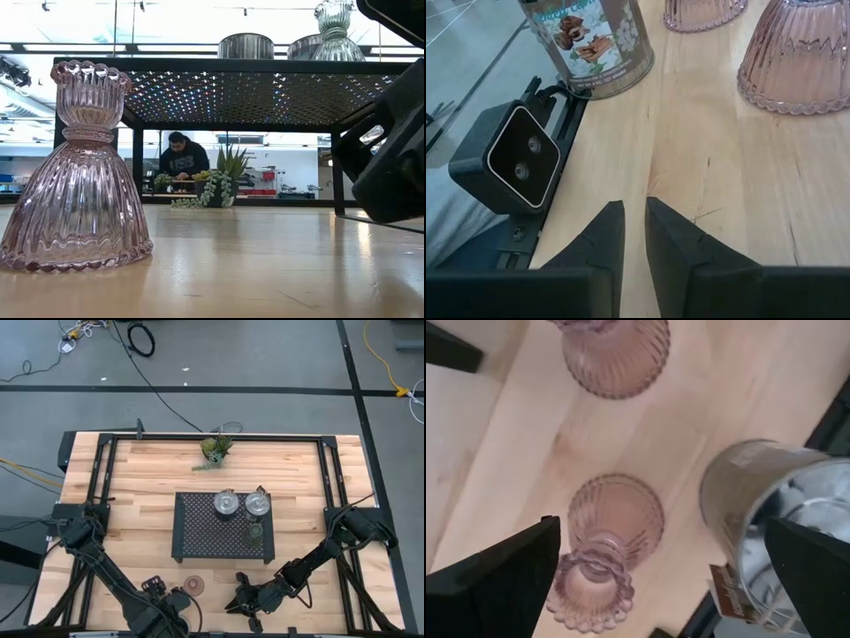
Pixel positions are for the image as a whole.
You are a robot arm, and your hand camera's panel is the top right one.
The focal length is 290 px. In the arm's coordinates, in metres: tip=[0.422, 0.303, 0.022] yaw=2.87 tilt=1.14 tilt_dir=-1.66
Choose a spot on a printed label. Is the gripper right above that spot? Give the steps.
Printed label: pixel (589, 44)
Where the gripper would land: (656, 246)
Error right in the image ≈ -0.020 m
Error up in the image ≈ 0.123 m
Image right, in the arm's axes = (cos(yaw), sin(yaw)) = (cos(2.87), sin(2.87)) = (-0.963, 0.268)
Image up, in the arm's axes = (-sin(yaw), cos(yaw)) = (-0.268, -0.963)
Move = error right * image right + error up * image up = -0.020 * (-0.963, 0.268) + 0.123 * (-0.268, -0.963) = (-0.014, -0.124) m
Target = tip + move = (0.422, 0.303) + (-0.014, -0.124) = (0.408, 0.179) m
Length of the move = sqrt((-0.014)^2 + (-0.124)^2) = 0.125 m
Lined up (within 0.02 m)? 0.125 >= 0.02, so no
